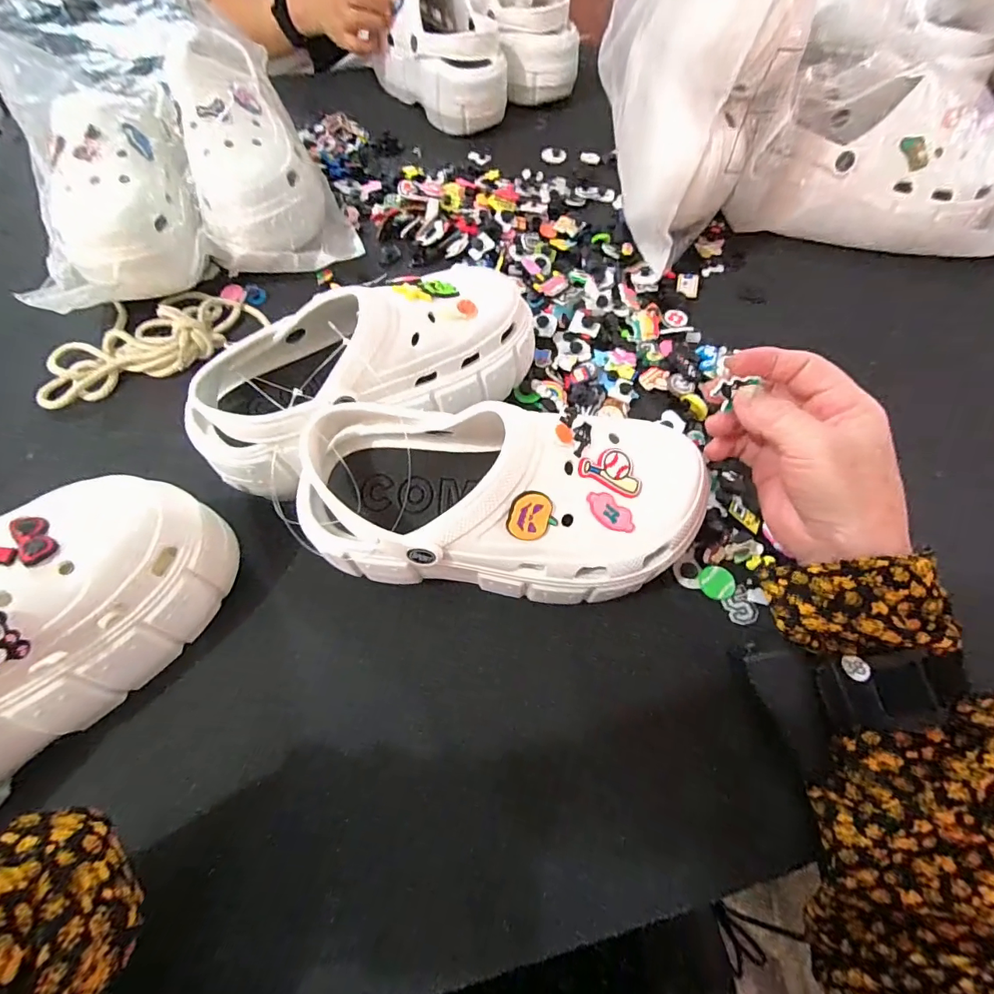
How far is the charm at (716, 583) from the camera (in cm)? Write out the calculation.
Edge pixels: (698, 583), (735, 583)
True size: about 2.6 cm
Size in pixels = 735 - 698 = 37 px
Focal length: about 470 px
Distance = focal length * true size / size in pixels = 470 * 2.6 / 37 = 33.0 cm
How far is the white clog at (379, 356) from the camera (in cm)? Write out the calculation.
Edge pixels: (195, 449), (522, 295)
True size: about 26.0 cm
Size in pixels = sqrt((522 - 195)^2 + (449 - 295)^2) = 361 px
Distance = focal length * true size / size in pixels = 470 * 26.0 / 361 = 33.9 cm
